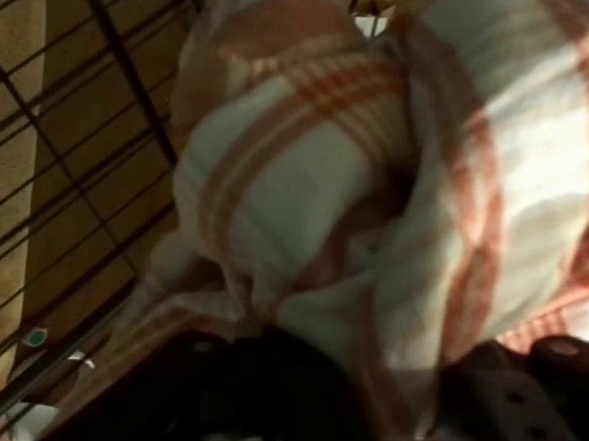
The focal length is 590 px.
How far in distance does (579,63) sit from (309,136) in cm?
4.9

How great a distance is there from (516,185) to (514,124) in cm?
1.1

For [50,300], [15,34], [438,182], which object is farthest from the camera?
[50,300]

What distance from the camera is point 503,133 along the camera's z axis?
0.360 feet

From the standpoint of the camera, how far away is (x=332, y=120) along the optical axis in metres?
0.12

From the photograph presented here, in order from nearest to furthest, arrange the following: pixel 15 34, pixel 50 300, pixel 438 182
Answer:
1. pixel 438 182
2. pixel 15 34
3. pixel 50 300

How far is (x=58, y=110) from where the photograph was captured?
0.49 metres

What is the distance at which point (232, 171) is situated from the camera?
12.4cm

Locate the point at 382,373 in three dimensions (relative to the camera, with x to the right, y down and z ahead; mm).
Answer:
(16, 28, 111)

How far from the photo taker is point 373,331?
0.11 m

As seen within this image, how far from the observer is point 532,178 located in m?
0.11

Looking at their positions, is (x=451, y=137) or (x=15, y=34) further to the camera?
(x=15, y=34)

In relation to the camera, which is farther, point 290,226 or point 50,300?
point 50,300

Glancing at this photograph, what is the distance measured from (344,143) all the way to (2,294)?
0.50 metres

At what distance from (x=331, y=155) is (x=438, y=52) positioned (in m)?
0.03

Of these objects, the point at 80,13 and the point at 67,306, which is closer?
the point at 80,13

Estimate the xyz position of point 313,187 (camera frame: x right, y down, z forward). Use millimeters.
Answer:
(4, -7, 119)

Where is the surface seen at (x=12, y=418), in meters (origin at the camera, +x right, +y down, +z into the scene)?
(-0.280, 0.197, 0.555)

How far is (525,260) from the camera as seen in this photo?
11.7 centimetres

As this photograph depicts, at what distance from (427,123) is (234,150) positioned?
3.8 centimetres

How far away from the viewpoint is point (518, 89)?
0.11 metres

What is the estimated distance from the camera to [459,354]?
119 millimetres

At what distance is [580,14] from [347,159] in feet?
0.15
